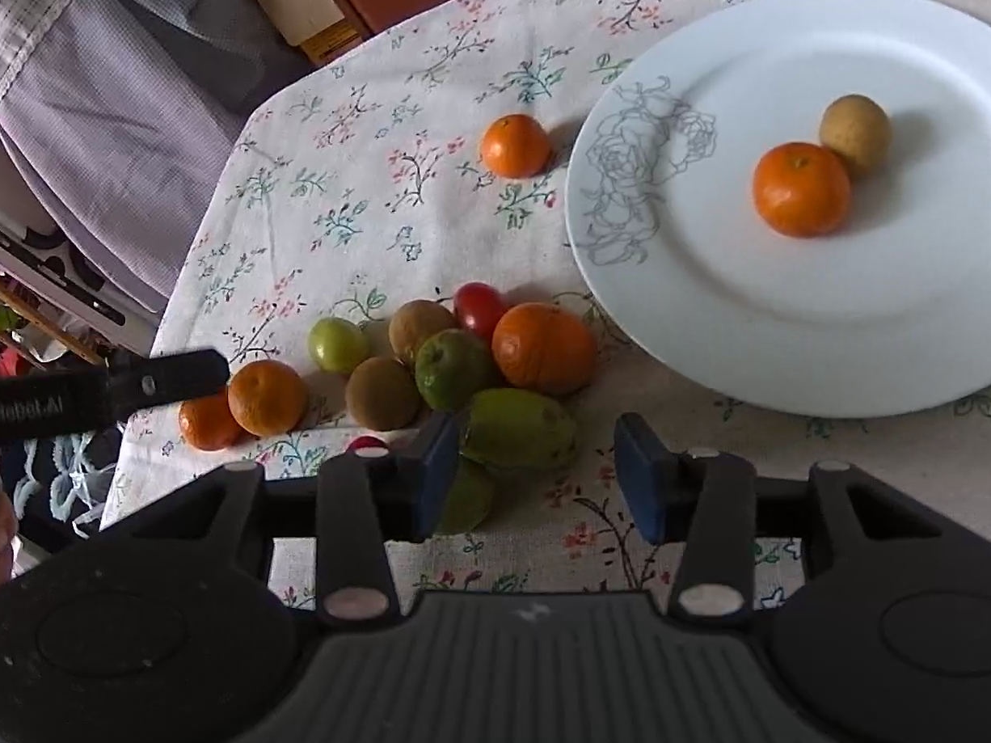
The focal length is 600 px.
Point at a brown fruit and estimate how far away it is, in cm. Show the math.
Pixel: (381, 396)
Endpoints: (367, 359), (394, 429)
Size in pixels = √((394 − 367)² + (429 − 359)²) = 75 px
True size ≈ 2.7 cm
Distance = focal length × true size ÷ size in pixels = 600 × 2.7 ÷ 75 = 21.6 cm
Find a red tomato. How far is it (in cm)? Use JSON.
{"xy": [480, 305], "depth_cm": 21.5}
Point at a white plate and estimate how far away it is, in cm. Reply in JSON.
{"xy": [965, 254], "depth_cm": 15.6}
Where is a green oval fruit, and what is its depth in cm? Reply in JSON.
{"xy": [470, 495], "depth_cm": 17.3}
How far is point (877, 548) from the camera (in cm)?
6.0
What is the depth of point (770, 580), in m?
0.137
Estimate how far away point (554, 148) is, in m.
0.270
